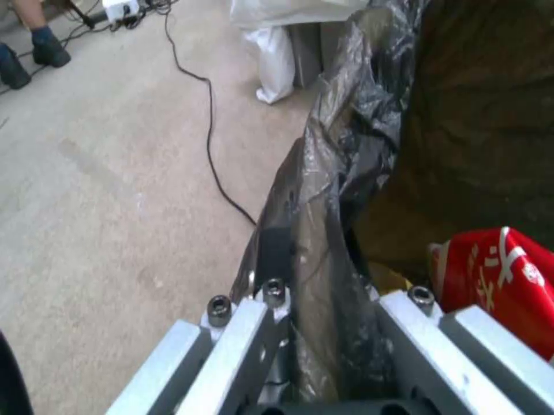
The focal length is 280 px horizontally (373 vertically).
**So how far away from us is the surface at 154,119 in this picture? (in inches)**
about 39.9 inches

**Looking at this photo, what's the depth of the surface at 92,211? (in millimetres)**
about 807 millimetres

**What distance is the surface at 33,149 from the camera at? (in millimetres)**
about 1028 millimetres

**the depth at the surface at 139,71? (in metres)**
about 1.227 metres

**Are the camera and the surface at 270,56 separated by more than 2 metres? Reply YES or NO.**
NO

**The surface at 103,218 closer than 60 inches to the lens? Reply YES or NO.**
YES

